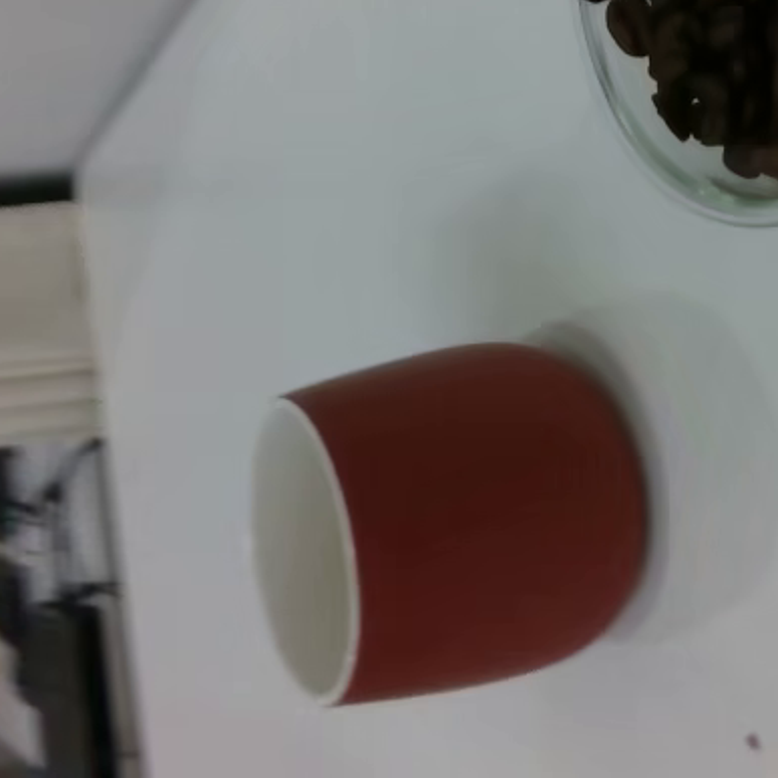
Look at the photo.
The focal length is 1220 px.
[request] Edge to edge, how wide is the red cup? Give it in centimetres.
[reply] Something like 11.2 centimeters.
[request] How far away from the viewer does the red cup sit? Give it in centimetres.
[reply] The camera is 29.9 centimeters from the red cup.
